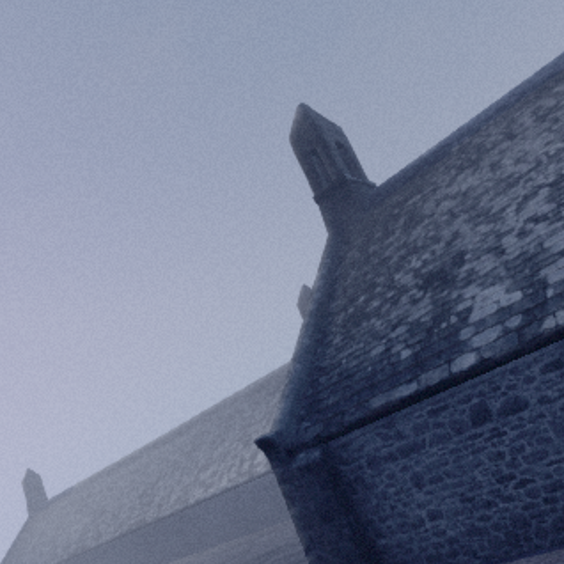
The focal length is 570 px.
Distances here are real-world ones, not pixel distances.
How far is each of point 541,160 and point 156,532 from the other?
35985 mm

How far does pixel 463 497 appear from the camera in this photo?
9.41 meters

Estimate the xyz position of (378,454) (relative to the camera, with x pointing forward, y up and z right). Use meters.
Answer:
(10.36, -3.18, 1.77)

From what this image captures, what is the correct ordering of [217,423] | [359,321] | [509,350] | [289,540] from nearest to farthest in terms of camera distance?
[509,350] → [359,321] → [289,540] → [217,423]

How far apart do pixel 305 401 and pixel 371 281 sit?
11.2ft

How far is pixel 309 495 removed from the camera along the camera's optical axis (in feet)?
35.5

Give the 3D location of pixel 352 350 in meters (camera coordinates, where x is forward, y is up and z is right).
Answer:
(12.20, -1.49, 1.50)

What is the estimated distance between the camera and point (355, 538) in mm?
10304

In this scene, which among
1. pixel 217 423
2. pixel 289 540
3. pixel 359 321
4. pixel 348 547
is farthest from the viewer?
pixel 217 423

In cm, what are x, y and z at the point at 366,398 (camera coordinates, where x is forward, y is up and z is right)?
(1066, -220, 158)

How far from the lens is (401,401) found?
9896mm

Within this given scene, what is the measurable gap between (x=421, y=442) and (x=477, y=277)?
10.6 ft

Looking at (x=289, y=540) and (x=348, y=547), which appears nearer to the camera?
(x=348, y=547)

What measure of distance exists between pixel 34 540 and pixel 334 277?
171 feet

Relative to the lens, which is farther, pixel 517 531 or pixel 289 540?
pixel 289 540

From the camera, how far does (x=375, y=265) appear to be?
14109 mm

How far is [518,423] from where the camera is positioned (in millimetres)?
8890

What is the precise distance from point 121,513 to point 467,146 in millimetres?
39457

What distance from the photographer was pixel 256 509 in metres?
33.1

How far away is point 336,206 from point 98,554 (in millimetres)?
37540

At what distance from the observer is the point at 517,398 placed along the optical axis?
8.91 metres

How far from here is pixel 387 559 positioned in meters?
10.2

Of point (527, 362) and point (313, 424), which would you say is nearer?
point (527, 362)
